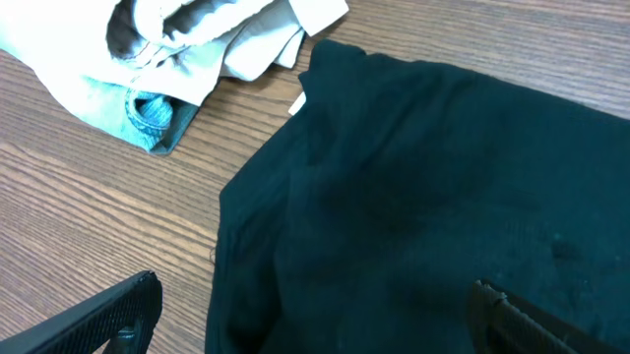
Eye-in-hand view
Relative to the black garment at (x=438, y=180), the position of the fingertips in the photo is lower.
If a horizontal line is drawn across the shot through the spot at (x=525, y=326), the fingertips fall above it.
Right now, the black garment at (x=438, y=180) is 13.6cm from the gripper tips.
